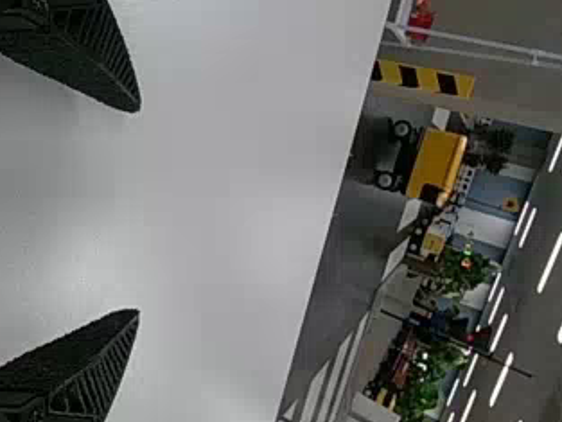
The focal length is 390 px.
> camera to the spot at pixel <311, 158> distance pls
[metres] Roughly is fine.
I'd estimate 0.42 m.
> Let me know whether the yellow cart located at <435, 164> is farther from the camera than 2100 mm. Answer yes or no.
yes
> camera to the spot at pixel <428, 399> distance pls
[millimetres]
The spot at pixel <428, 399> sits about 8992 mm away.
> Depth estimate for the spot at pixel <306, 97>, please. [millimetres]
Around 362 mm.
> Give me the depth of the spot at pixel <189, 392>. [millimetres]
Approximately 349 mm.
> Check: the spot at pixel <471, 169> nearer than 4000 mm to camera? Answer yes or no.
no
